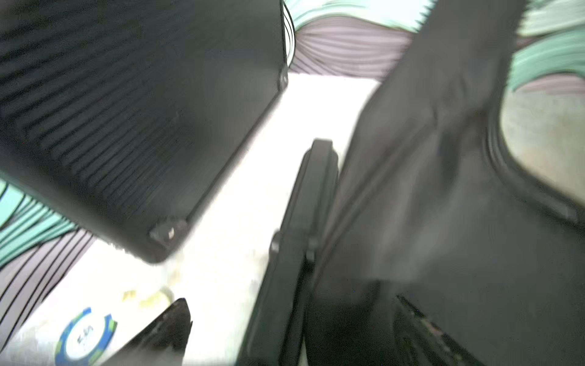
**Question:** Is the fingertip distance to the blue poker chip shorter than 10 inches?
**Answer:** yes

